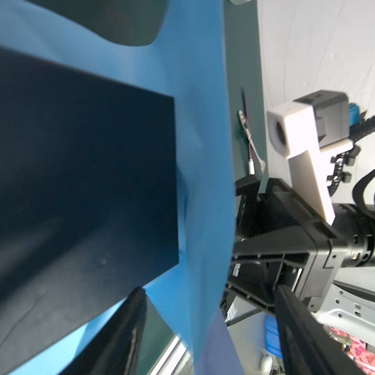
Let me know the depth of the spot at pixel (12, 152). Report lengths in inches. 3.6 in
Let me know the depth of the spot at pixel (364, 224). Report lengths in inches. 6.4 in
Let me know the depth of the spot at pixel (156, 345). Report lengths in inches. 10.9 in
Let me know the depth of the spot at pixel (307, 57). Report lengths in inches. 18.4 in
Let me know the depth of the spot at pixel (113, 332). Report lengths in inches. 2.8 in
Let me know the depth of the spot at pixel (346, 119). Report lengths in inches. 4.7 in
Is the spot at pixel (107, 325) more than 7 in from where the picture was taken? no
